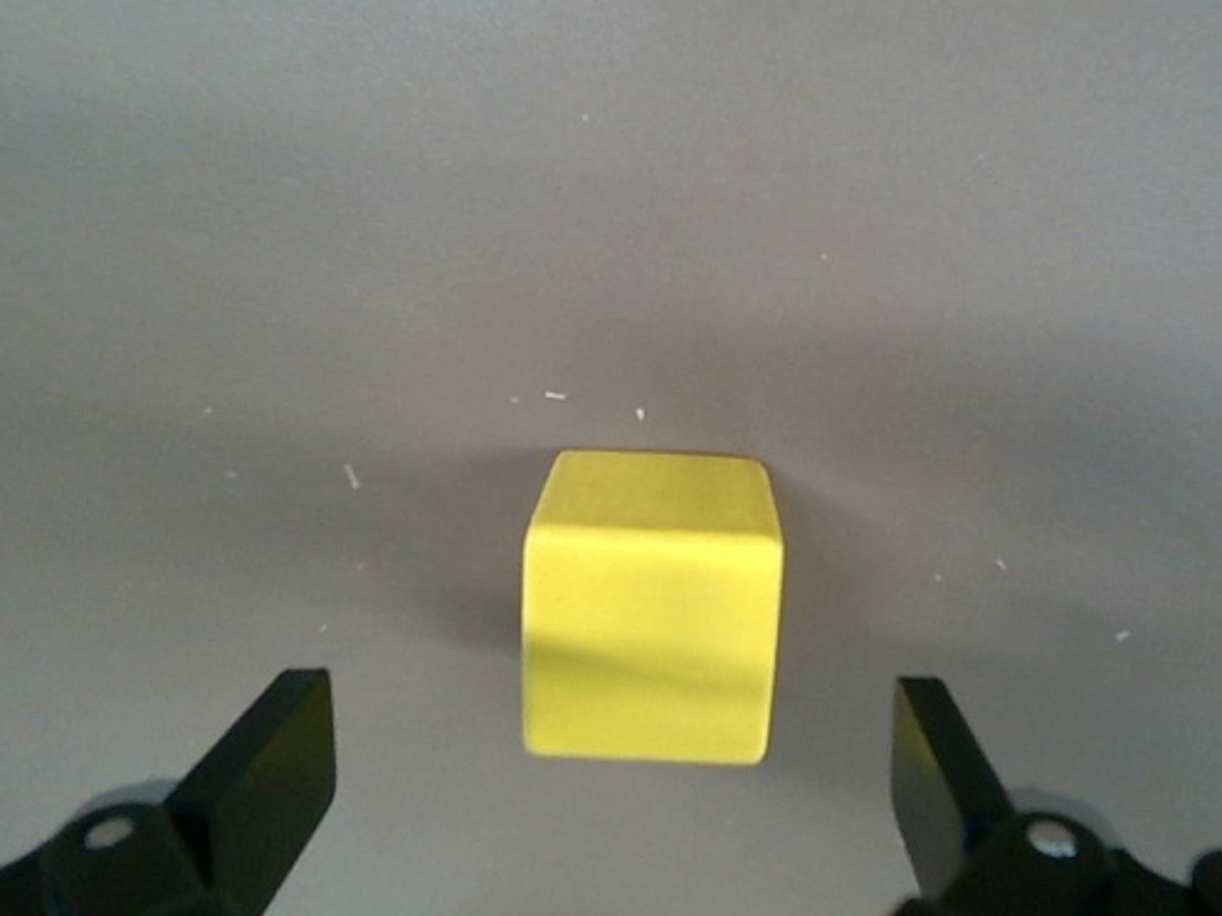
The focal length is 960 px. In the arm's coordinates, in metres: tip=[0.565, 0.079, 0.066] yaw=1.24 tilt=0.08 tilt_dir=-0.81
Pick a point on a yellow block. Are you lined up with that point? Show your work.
Yellow block: pixel (648, 603)
Going straight down, the gripper lands at: (632, 636)
Error right in the image ≈ 0.003 m
Error up in the image ≈ 0.006 m
Image right, in the arm's axes = (cos(yaw), sin(yaw)) = (cos(1.24), sin(1.24)) = (0.325, 0.946)
Image up, in the arm's axes = (-sin(yaw), cos(yaw)) = (-0.946, 0.325)
Move = error right · image right + error up · image up = 0.003 · (0.325, 0.946) + 0.006 · (-0.946, 0.325) = (-0.005, 0.005) m
Target = tip + move = (0.565, 0.079) + (-0.005, 0.005) = (0.560, 0.084) m
Distance to move = √((-0.005)² + 0.005²) = 0.007 m
Lined up (within 0.02 m)? 0.007 < 0.02, so yes
